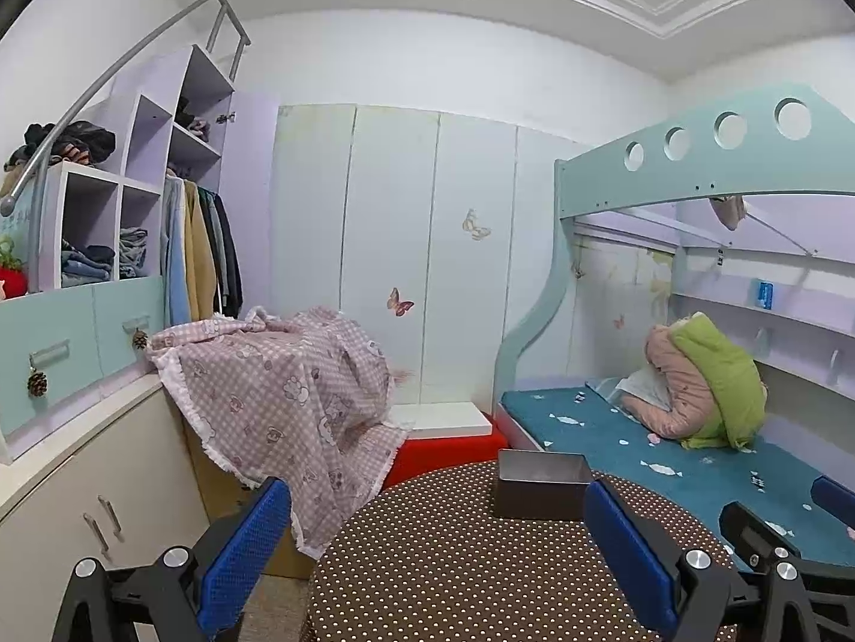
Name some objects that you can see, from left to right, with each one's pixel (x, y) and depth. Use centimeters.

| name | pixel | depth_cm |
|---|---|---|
| hanging clothes | [177, 307] | 95.4 |
| hanging clothes | [201, 274] | 104.6 |
| hanging clothes | [234, 303] | 132.7 |
| pink checkered blanket | [301, 400] | 93.3 |
| dark metal baking pan | [529, 484] | 48.5 |
| pink pillow | [693, 401] | 125.0 |

